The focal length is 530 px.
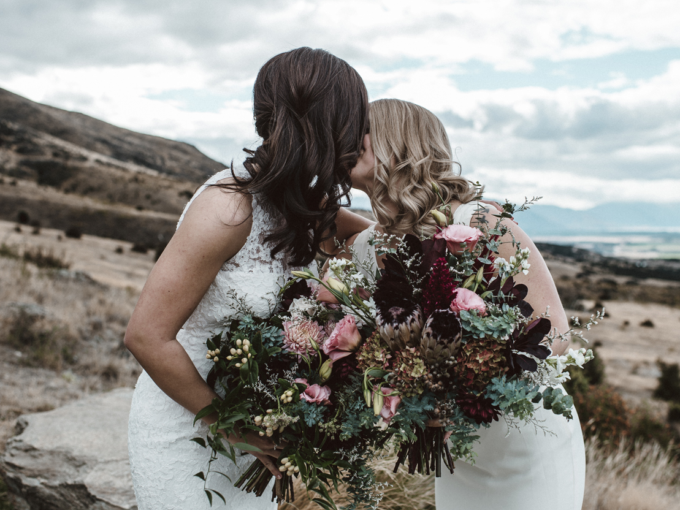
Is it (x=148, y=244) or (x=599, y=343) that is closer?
(x=599, y=343)

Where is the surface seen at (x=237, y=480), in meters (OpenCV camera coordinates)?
(-0.45, 1.00, 2.41)

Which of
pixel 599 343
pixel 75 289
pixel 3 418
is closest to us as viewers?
pixel 3 418

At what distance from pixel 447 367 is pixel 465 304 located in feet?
0.71

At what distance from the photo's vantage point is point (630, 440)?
331 inches

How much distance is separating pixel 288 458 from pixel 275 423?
0.46ft

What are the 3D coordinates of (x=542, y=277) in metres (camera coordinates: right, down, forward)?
(0.93, 0.10, 2.34)

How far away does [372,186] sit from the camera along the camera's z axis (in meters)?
2.76

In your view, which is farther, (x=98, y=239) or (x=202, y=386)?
(x=98, y=239)

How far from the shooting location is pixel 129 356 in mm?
9319

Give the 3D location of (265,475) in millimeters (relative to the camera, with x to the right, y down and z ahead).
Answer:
(-312, 933, 2286)

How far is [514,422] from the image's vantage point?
2.21 m

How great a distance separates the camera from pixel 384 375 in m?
1.81

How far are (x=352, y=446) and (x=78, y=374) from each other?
23.2ft

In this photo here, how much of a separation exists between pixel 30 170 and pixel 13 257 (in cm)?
6628

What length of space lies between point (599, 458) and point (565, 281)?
63246 millimetres

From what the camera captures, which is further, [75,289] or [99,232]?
[99,232]

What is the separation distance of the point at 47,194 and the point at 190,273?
5769 cm

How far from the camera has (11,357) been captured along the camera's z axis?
25.3ft

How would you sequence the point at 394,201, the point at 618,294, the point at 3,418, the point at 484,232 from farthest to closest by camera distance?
the point at 618,294, the point at 3,418, the point at 394,201, the point at 484,232

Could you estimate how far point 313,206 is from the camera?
91.6 inches

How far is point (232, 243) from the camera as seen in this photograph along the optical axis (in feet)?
6.91

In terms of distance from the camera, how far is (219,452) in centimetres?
233
